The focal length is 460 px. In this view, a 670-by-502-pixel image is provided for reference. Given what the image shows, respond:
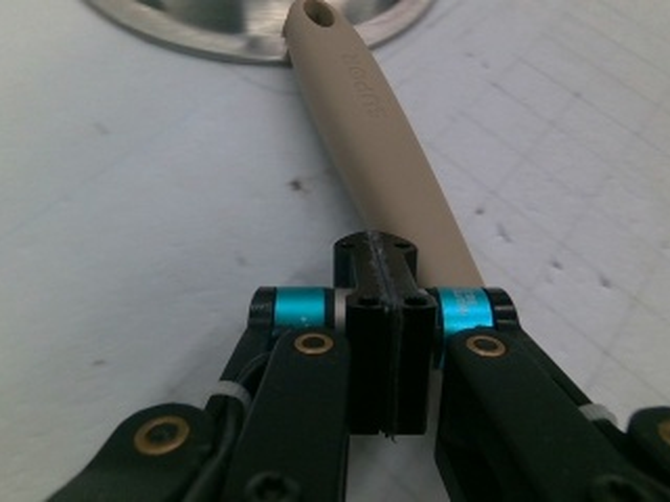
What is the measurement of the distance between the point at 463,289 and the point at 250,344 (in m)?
0.038

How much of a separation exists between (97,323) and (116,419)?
22 millimetres

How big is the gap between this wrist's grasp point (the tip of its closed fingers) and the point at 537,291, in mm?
47

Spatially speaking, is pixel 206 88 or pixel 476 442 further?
pixel 206 88

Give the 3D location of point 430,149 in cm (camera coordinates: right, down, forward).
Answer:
(2.9, -3.1, 13.9)

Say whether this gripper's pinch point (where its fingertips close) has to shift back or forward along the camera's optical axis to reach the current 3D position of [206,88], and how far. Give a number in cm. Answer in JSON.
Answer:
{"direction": "forward", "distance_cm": 2.5}

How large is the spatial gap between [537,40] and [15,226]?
18.2cm

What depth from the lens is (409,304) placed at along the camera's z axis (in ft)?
0.240

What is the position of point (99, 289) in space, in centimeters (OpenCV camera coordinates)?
(-5.6, 0.9, 10.6)

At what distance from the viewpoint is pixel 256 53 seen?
14.4cm

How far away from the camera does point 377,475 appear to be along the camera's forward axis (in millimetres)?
96

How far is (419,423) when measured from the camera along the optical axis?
75 mm

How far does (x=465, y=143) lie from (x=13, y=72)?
5.42 inches

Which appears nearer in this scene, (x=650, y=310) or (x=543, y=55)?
(x=650, y=310)

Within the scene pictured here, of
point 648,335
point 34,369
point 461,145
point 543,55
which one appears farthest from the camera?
point 543,55

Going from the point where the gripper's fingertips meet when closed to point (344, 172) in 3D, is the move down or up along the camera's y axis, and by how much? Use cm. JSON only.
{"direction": "up", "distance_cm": 2.5}

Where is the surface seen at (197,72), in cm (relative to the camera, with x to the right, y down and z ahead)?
(-4.3, -5.6, 14.1)

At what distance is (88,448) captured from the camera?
91 mm

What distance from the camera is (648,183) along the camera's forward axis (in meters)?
0.146

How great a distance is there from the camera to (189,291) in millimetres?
109

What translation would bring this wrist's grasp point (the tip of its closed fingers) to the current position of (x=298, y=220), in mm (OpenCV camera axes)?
(-17, -16, 8)

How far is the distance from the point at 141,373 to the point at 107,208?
0.147ft

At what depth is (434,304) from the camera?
7.2 centimetres

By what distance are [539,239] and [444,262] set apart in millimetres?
52

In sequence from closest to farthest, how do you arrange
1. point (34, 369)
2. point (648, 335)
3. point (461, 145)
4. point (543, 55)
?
point (34, 369) → point (648, 335) → point (461, 145) → point (543, 55)

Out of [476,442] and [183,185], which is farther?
[183,185]

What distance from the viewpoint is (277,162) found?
0.130m
